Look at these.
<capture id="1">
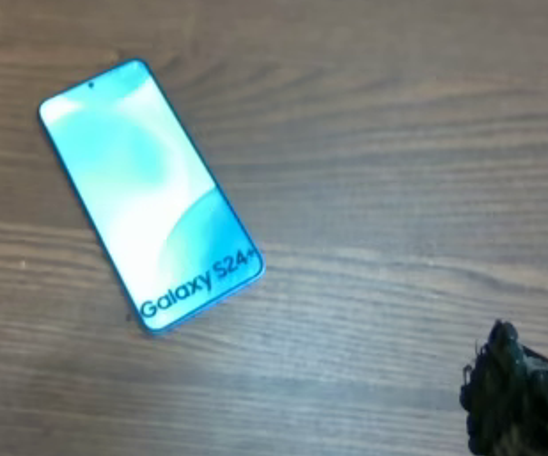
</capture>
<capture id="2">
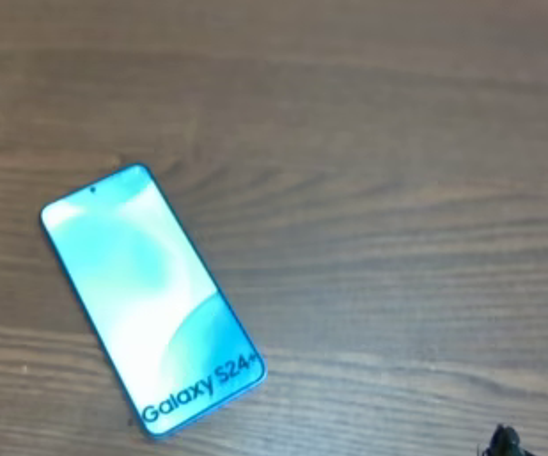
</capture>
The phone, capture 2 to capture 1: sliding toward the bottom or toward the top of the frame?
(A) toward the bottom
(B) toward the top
B

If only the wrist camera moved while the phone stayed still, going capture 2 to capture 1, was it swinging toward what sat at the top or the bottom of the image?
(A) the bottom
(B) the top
A

